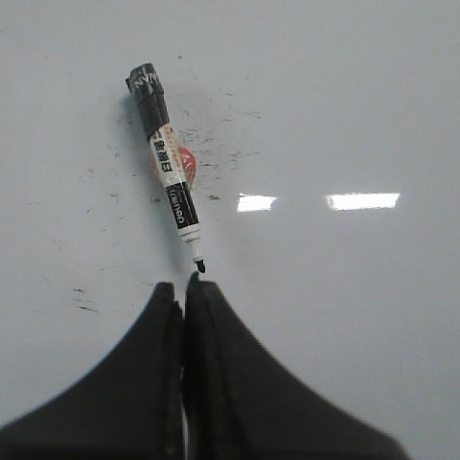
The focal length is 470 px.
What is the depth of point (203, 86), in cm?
32.6
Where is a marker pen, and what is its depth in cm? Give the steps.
Location: (144, 83)
Opposite edges: (138, 67), (203, 254)
Size in the image = sqrt((203 - 138)**2 + (254 - 67)**2) = 198 px
Real size ~ 12.7 cm
Distance = focal length * real size / size in the image = 470 * 12.7 / 198 = 30.1 cm
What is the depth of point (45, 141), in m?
0.328
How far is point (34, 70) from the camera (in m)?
0.331
